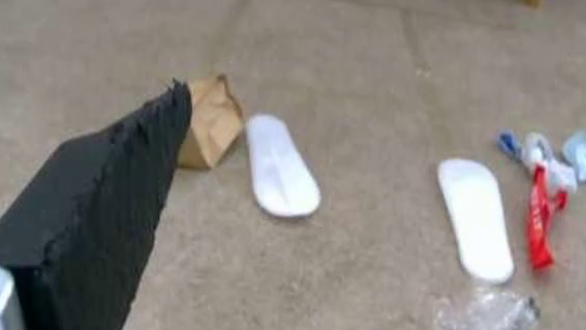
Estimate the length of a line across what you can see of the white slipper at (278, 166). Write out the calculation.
Actual size ≈ 9.7 cm
Edges: (252, 180), (299, 155)
Apparent size = sqrt((299 - 252)^2 + (180 - 155)^2) = 53 px
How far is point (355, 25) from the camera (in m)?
1.54
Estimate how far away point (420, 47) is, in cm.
148.3
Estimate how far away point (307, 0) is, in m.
1.64
